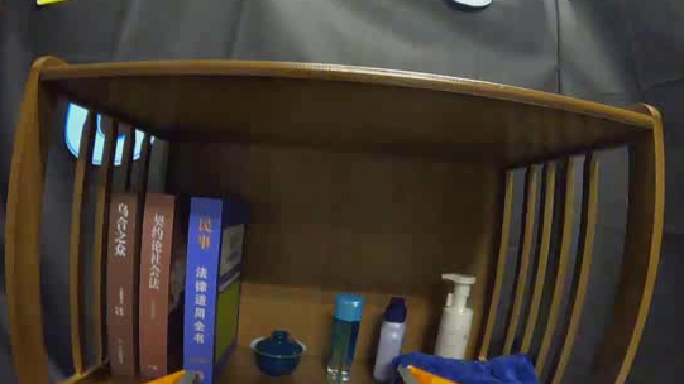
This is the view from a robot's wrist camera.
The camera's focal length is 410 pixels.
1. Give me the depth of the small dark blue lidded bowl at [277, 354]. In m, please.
roughly 0.500 metres
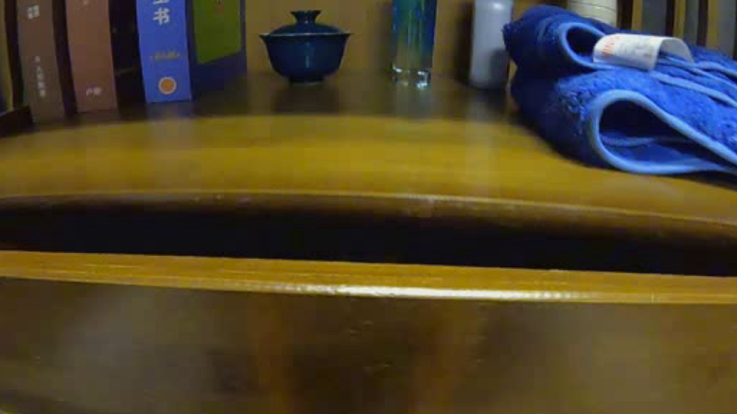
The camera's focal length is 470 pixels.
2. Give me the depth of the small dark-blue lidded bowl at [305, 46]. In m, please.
roughly 0.345 metres
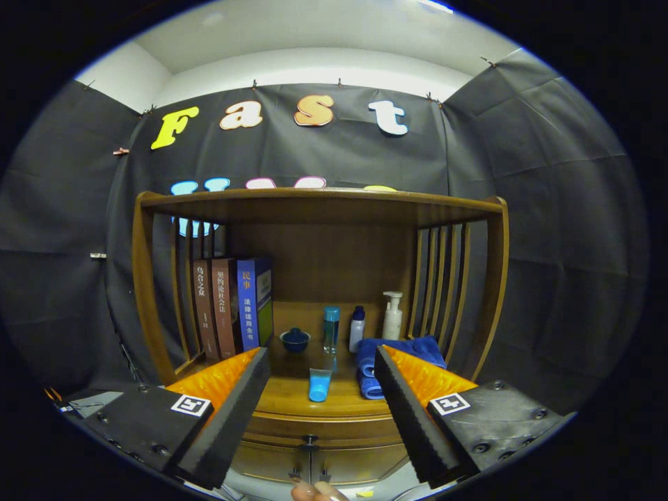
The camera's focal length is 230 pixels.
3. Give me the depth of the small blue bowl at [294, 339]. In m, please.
roughly 0.507 metres
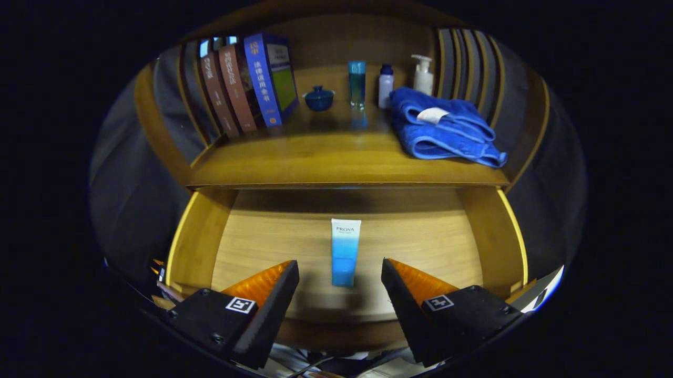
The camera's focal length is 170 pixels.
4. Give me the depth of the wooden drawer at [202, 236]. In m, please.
roughly 0.223 metres
